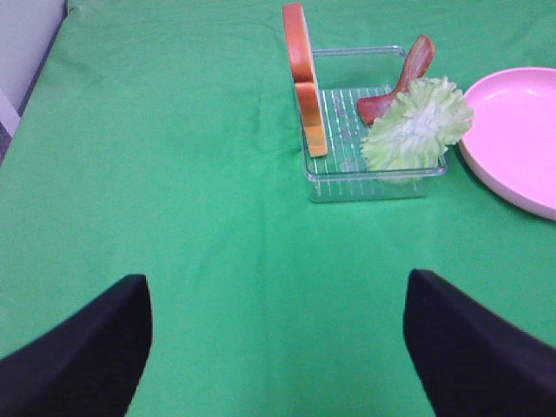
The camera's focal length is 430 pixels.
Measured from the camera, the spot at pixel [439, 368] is 0.101 m away.
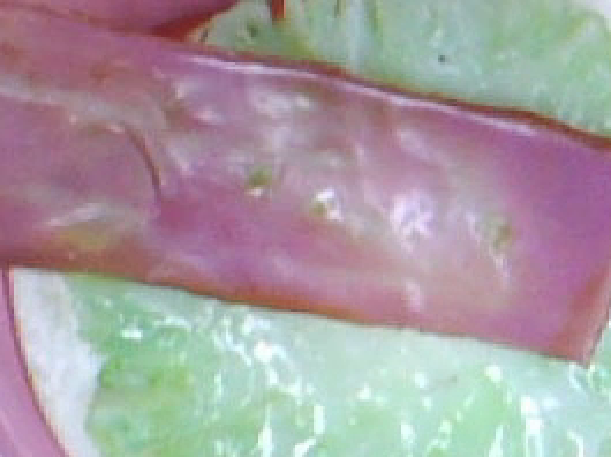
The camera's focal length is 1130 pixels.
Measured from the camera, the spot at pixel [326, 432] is 0.209 m away.
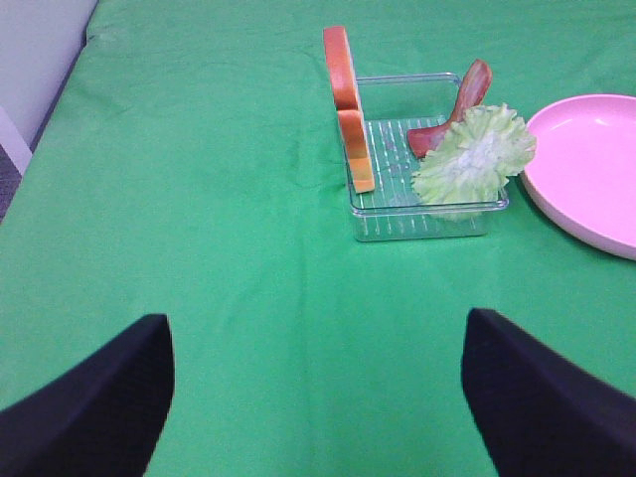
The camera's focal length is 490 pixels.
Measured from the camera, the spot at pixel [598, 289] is 0.409 m away.
